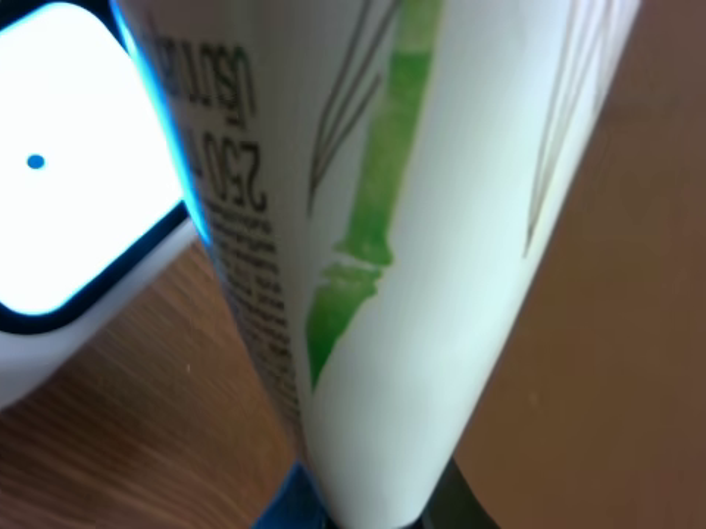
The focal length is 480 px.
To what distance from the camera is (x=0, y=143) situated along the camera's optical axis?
13.5 centimetres

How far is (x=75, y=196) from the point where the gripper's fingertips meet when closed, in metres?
0.117

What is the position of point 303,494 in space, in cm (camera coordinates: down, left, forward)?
(3.0, 0.6, 6.3)

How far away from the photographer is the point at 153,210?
167 millimetres

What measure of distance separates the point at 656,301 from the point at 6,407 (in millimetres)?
291

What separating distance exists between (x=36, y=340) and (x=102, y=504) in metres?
0.101

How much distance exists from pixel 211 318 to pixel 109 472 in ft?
0.272

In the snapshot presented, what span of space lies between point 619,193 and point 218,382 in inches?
8.53

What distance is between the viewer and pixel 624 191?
0.661 feet

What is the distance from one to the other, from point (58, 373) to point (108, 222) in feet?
0.274

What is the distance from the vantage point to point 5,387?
0.184 meters

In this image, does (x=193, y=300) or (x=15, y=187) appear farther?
(x=193, y=300)

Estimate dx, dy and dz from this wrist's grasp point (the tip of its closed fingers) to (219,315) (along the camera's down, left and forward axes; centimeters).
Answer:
(-0.7, 7.5, 16.5)

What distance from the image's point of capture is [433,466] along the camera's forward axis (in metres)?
0.067

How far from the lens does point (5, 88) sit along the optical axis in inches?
5.37

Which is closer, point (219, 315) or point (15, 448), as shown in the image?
point (15, 448)

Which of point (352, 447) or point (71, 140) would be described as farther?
point (71, 140)

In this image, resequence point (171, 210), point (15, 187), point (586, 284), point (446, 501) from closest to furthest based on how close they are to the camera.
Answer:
point (446, 501) < point (15, 187) < point (171, 210) < point (586, 284)

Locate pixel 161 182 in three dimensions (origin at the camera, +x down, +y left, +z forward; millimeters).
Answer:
(-29, 67, 170)

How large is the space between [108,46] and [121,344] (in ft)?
0.415

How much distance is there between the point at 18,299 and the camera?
137mm

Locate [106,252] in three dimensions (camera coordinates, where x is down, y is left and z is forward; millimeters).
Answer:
(-4, 78, 155)

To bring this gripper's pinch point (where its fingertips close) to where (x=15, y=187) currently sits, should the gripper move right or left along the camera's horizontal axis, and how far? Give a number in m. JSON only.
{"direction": "left", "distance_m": 0.099}

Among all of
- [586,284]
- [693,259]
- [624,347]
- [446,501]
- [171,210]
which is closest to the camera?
[446,501]

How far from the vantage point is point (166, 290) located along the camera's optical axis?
0.783 feet

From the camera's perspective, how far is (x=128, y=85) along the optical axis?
162 mm

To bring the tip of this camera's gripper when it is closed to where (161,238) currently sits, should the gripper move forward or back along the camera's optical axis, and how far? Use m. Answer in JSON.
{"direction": "forward", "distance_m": 0.079}
